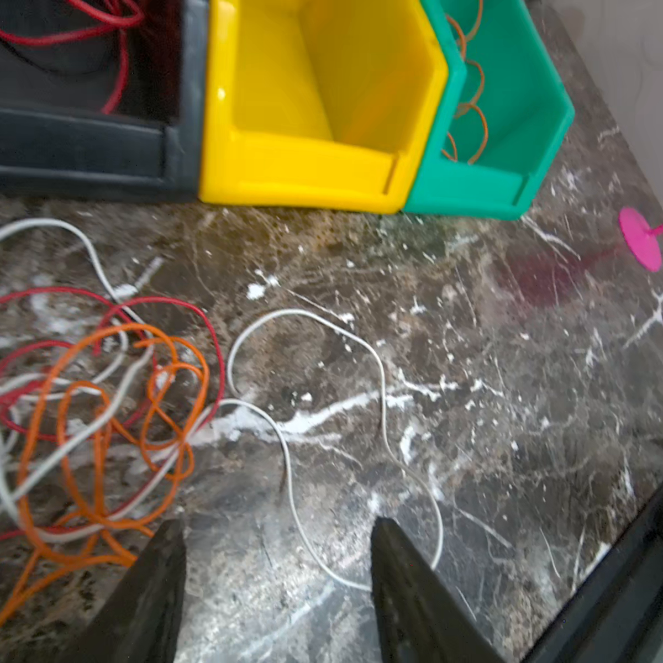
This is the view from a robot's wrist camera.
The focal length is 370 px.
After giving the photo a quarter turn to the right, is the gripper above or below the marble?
above
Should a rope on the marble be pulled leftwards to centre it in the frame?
yes
